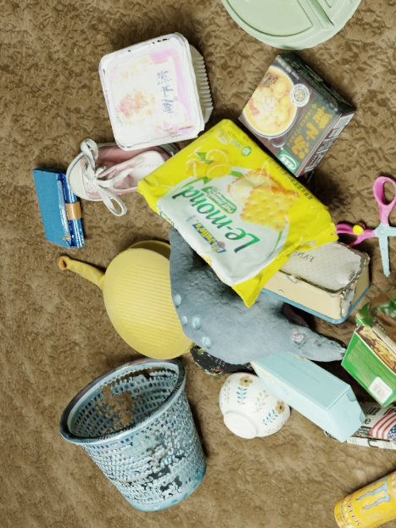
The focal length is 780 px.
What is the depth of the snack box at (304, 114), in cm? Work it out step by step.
Endpoints: (259, 82), (330, 147)
True size: about 12.1 cm
Size in the image = sqrt((330 - 259)^2 + (147 - 82)^2) = 96 px
Depth = focal length * true size / size in the image = 780 * 12.1 / 96 = 98.3 cm
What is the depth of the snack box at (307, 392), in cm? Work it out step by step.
Endpoints: (256, 360), (355, 432)
True size: about 17.0 cm
Size in the image = sqrt((355 - 256)^2 + (432 - 360)^2) = 122 px
Depth = focal length * true size / size in the image = 780 * 17.0 / 122 = 108.7 cm
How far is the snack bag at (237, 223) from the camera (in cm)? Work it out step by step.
Endpoints: (170, 157), (279, 270)
True size: about 20.3 cm
Size in the image = sqrt((279 - 170)^2 + (270 - 157)^2) = 157 px
Depth = focal length * true size / size in the image = 780 * 20.3 / 157 = 100.9 cm
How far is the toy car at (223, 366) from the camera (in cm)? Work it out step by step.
Endpoints: (190, 351), (252, 372)
True size: about 10.0 cm
Size in the image = sqrt((252 - 190)^2 + (372 - 351)^2) = 65 px
Depth = focal length * true size / size in the image = 780 * 10.0 / 65 = 120.0 cm
